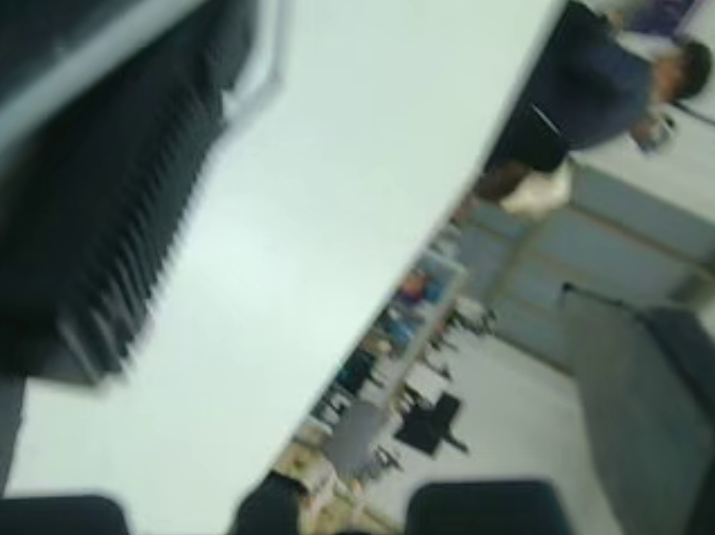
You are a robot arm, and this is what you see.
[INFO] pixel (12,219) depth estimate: 3.9 in
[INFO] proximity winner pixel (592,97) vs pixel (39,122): Pixel (39,122)
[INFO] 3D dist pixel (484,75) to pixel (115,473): 19.3 in
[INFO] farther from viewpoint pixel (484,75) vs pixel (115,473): Pixel (484,75)
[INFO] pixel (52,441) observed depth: 8.2 in
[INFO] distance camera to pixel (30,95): 3.7 in
